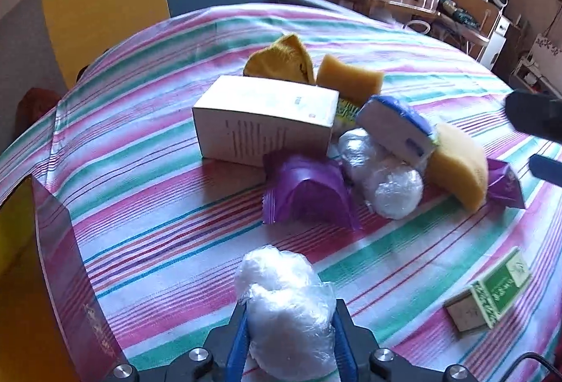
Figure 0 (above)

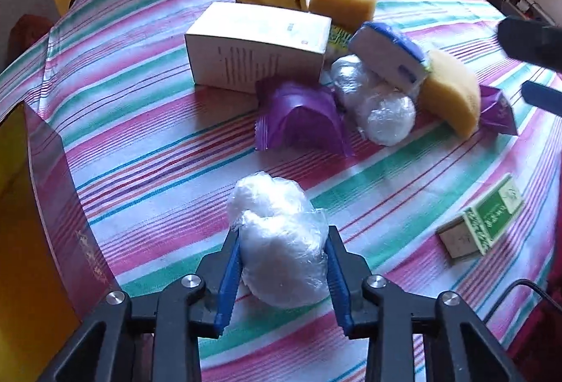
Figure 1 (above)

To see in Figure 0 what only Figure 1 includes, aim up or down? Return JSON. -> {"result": "down"}
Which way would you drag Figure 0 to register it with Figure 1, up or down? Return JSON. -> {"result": "up"}
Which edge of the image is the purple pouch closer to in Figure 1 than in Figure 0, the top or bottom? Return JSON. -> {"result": "top"}
